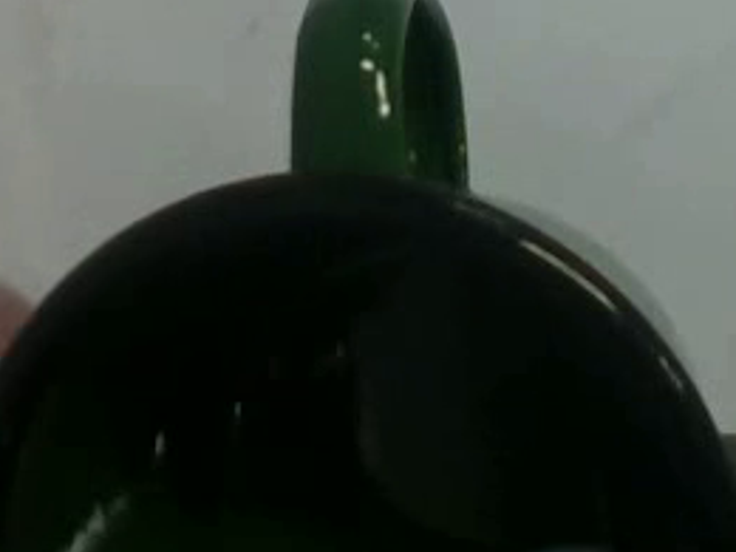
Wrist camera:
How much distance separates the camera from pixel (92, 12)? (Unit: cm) 33.8cm
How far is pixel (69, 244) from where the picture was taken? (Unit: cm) 33.5cm
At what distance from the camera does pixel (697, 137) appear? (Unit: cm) 31.4cm
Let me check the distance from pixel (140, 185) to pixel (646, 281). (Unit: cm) 10.0cm
